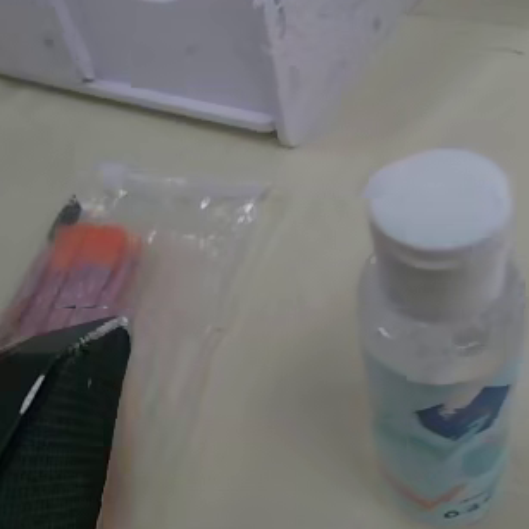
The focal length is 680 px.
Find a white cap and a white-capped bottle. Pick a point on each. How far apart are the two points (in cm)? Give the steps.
White cap: at (440, 204), depth ≈ 10.4 cm
White-capped bottle: at (443, 293), depth ≈ 10.8 cm
Offset in the image plane ≈ 1.4 cm
Depth offset = 10.8 - 10.4 = 0.4 cm
Total distance = √(offset in the image plane² + depth offset²) = √(1.4² + 0.4²) = 1.5 cm
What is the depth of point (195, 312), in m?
0.23
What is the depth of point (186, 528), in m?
0.18
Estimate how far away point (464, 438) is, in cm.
13.6
